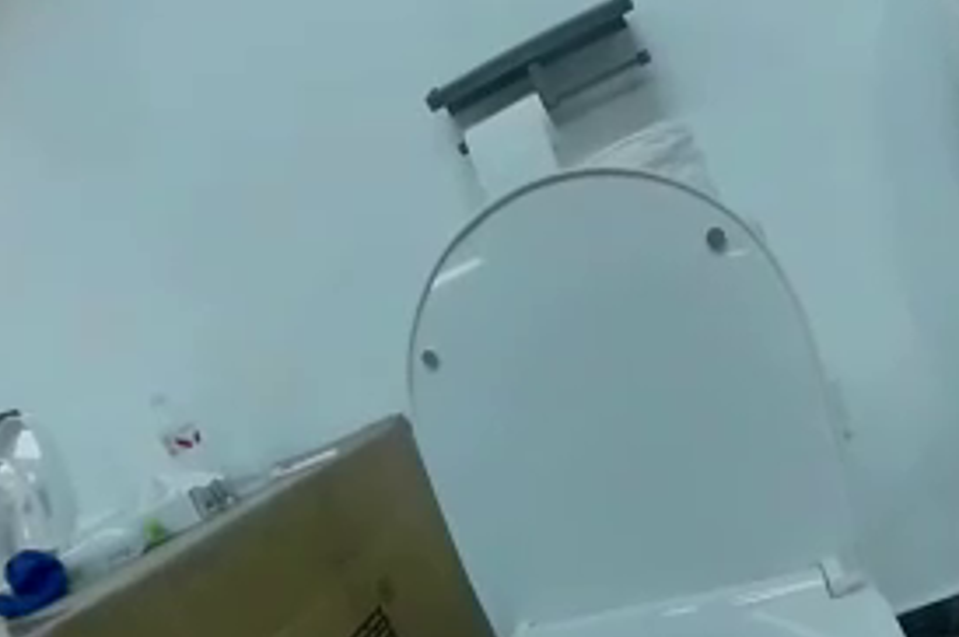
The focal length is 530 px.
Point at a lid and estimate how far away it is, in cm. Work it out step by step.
Position in the image: (624, 421)
Opposite edges: (418, 428), (812, 347)
Span in the image = √((812 − 418)² + (428 − 347)²) = 402 px
Real span ≈ 35.5 cm
Depth = focal length × real span / span in the image = 530 × 35.5 / 402 = 46.8 cm
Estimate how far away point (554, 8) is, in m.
0.644
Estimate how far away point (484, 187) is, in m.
0.668
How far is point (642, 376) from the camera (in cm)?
42.6
